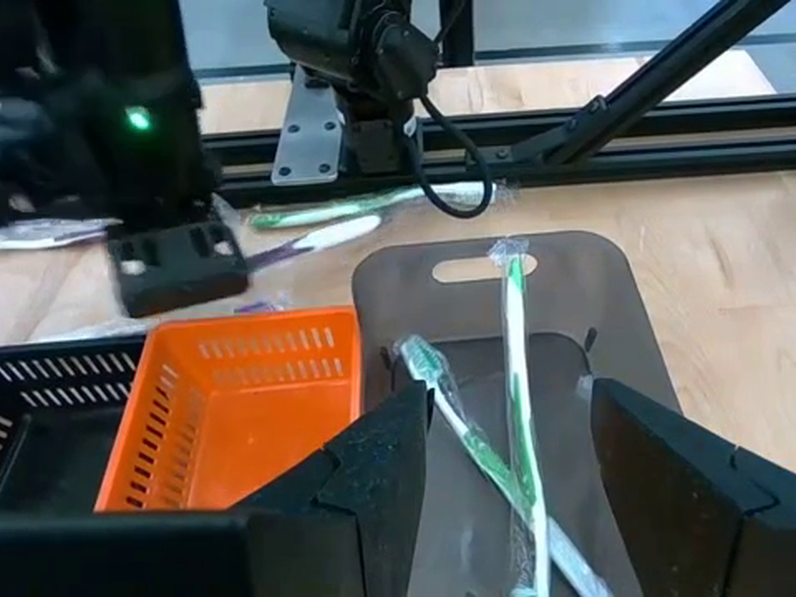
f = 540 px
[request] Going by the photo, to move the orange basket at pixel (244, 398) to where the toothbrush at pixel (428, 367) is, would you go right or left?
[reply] Right.
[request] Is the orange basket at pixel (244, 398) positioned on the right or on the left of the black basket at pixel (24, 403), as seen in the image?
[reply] Right.
